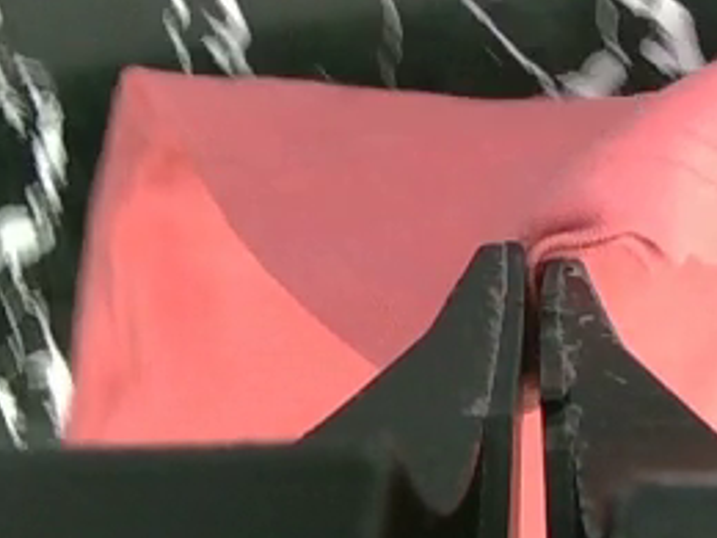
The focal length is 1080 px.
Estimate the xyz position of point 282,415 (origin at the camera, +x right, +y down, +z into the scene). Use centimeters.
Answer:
(-1.8, 3.6, 28.7)

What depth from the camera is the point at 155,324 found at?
0.935 feet

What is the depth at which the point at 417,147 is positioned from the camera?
0.290 m

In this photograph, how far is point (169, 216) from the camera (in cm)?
28.5

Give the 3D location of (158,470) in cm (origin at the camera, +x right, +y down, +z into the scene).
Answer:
(-0.6, 0.6, 3.7)

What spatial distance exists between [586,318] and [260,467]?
8.3 cm

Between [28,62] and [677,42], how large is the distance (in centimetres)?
18.3

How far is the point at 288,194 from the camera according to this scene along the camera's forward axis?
0.282 metres

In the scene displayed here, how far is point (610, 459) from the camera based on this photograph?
7.9 cm

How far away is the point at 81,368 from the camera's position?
28.9 centimetres

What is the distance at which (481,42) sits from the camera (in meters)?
0.307

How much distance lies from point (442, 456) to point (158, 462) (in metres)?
0.046

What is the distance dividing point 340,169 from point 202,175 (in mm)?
35

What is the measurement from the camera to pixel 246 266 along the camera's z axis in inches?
11.20

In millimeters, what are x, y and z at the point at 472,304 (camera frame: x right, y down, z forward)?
(13, 4, 120)

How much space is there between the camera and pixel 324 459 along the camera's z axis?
0.123 ft

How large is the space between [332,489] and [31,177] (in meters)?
0.264
